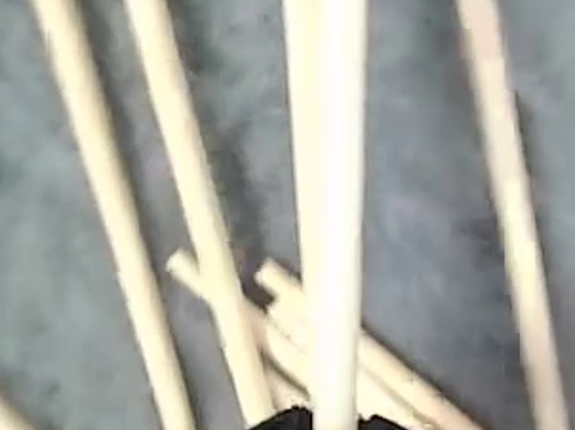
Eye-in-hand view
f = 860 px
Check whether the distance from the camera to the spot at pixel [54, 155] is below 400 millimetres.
yes
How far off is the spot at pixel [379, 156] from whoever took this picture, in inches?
5.7 inches
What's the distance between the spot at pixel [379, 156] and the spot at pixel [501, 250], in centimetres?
2.7 centimetres
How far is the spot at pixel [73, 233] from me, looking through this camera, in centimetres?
15.9 centimetres
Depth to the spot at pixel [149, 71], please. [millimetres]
143 millimetres
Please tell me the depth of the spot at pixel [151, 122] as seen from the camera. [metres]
0.149 metres
